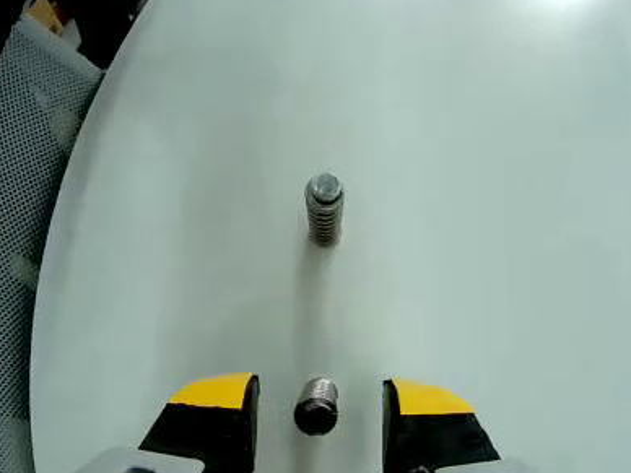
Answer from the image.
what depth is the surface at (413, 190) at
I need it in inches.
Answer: 7.7 in
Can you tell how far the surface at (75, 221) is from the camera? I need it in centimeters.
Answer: 19.4 cm
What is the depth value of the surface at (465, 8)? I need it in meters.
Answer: 0.248 m
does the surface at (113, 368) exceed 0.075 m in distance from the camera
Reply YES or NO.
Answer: YES
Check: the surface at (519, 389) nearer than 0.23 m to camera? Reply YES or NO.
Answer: YES
